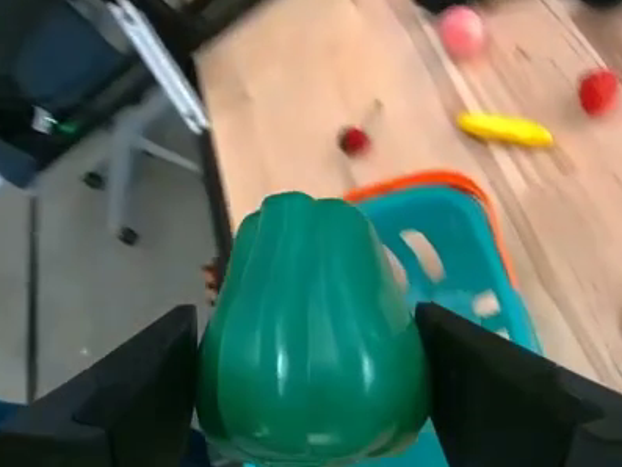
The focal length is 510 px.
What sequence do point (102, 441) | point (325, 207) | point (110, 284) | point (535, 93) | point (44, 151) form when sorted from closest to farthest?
point (102, 441), point (325, 207), point (535, 93), point (44, 151), point (110, 284)

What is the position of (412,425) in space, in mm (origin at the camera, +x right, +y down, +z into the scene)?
(18, 34, 92)

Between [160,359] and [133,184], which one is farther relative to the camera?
[133,184]

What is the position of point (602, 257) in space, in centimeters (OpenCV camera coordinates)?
(17.7, 1.5, 32.7)

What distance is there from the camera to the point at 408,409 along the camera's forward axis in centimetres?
9.0

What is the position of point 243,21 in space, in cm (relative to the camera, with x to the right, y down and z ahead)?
(-7.8, -24.1, 57.3)

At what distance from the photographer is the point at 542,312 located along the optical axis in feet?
1.091

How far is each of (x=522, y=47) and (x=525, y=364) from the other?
0.378 m

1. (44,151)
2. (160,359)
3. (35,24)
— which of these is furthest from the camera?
(35,24)

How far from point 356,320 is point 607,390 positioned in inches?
1.46

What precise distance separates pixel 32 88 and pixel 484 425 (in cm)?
73.0

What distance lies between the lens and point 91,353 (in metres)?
1.712

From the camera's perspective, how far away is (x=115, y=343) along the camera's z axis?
1672mm

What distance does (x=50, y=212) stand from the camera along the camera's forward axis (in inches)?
83.20

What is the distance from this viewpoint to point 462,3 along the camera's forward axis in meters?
0.429

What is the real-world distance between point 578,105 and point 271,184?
24.9 cm

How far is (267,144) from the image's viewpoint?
49.4 centimetres

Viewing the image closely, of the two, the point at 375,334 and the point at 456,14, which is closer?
the point at 375,334

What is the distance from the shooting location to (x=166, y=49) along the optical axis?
0.576 meters

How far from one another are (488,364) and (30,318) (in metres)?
2.234

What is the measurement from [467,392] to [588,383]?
1.8cm

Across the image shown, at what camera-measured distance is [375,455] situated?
9.1 centimetres

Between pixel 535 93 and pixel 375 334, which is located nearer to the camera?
pixel 375 334
